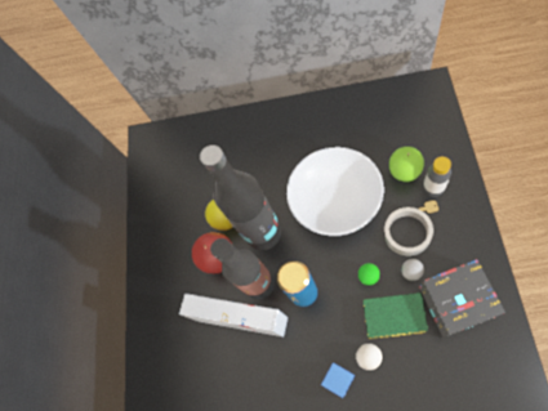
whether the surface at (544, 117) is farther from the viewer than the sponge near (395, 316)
yes
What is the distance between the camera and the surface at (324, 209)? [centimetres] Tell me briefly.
From the viewpoint of this photo, the surface at (324, 209) is 82.3 cm away.
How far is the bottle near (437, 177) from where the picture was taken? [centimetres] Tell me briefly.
The bottle near (437, 177) appears at a camera distance of 72.7 cm.
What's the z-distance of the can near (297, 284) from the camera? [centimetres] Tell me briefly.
From where the picture was taken, the can near (297, 284) is about 63.8 cm away.
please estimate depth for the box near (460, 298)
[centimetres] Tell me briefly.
From where the picture was taken, the box near (460, 298) is about 64.8 cm away.
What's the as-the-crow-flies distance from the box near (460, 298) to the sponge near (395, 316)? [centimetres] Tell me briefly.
The real-world distance between the box near (460, 298) and the sponge near (395, 316) is approximately 11.8 cm.
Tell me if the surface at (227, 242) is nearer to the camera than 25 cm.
no
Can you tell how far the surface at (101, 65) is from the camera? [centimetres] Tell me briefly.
The surface at (101, 65) appears at a camera distance of 209.3 cm.
